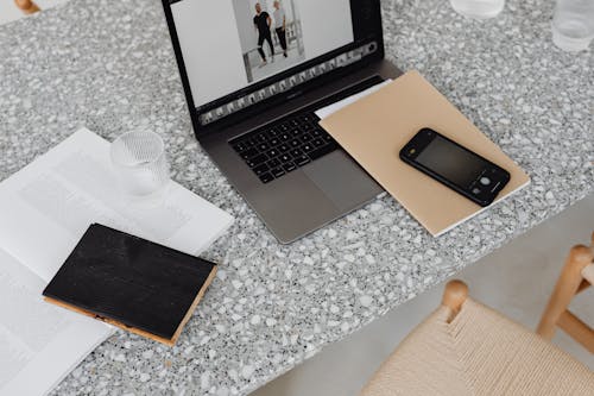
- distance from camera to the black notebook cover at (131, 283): 115.4 cm
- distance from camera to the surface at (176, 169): 128.1 cm
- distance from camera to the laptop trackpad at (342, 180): 125.3 cm
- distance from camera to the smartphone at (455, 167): 124.0 cm
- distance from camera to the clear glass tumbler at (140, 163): 123.6 cm
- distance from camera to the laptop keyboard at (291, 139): 129.7 cm
